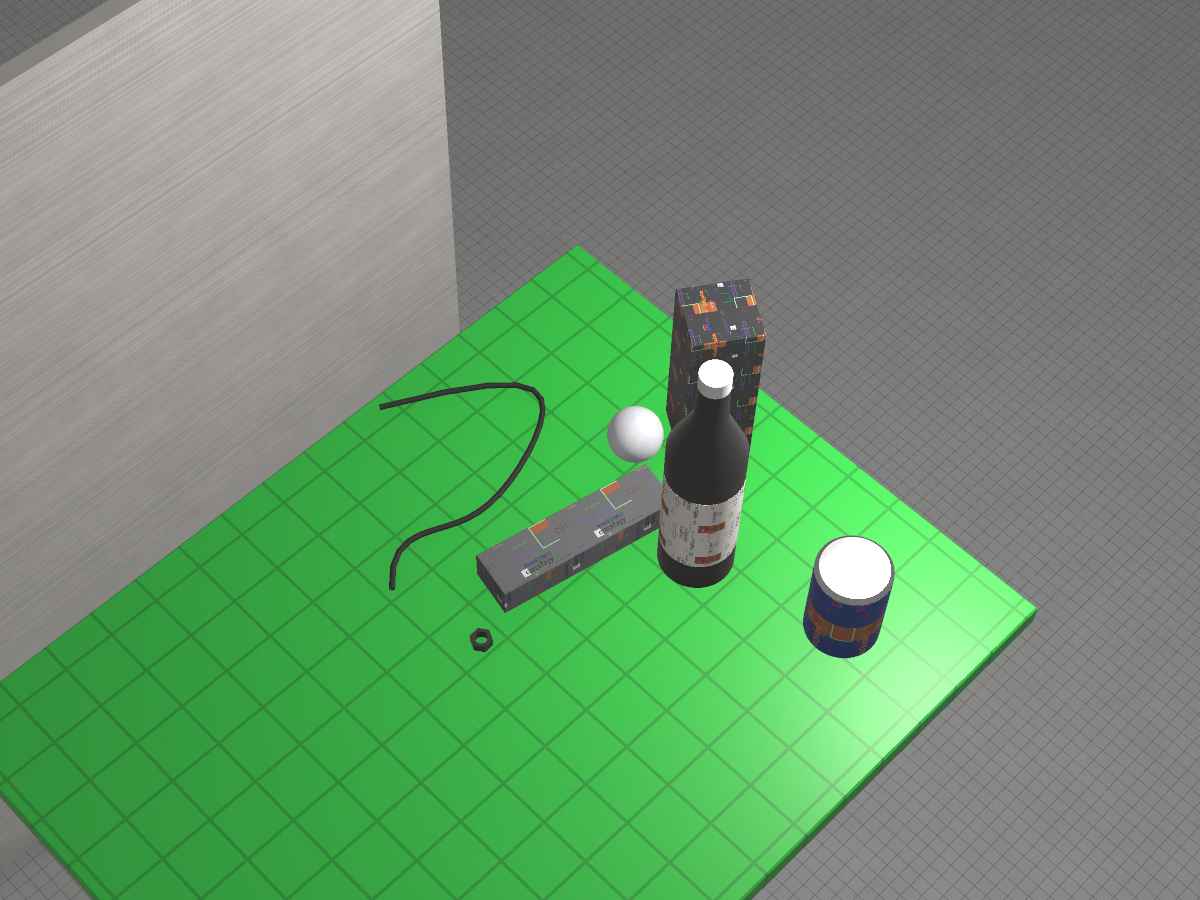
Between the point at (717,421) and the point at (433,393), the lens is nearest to the point at (717,421).
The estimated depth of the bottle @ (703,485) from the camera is 1.83 metres.
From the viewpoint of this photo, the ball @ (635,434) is 2.02 metres away.
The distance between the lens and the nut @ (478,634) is 1.94 metres.
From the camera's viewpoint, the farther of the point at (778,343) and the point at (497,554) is the point at (778,343).
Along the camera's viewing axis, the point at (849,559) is 1.87 metres out.
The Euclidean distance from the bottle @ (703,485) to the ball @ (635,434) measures 0.20 metres.
